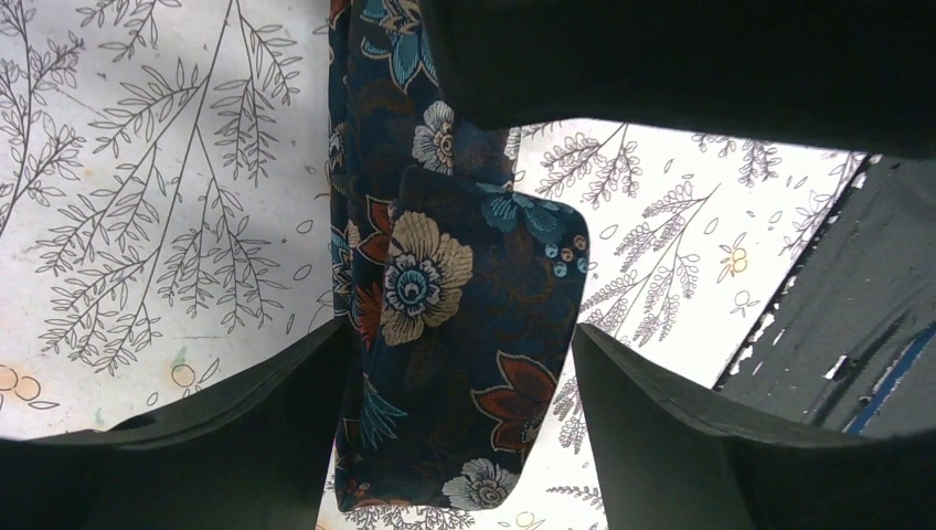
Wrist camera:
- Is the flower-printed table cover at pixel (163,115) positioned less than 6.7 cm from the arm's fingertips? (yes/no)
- no
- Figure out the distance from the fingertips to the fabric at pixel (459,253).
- 5.9 cm
